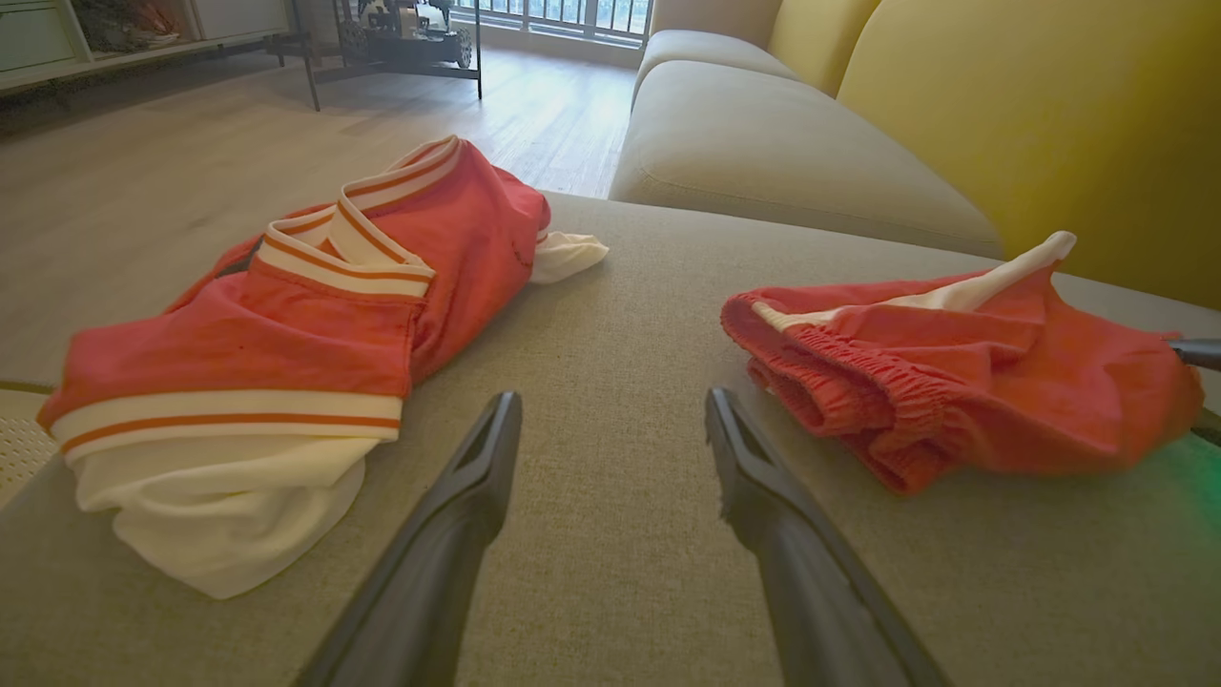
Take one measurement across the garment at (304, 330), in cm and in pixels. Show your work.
True size ≈ 23.9 cm
Endpoints: (115, 518), (481, 155)
Size in pixels = √((481 − 115)² + (518 − 155)²) = 515 px
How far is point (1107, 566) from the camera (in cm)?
19.4
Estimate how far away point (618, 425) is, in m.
0.22
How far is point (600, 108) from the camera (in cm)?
228.7
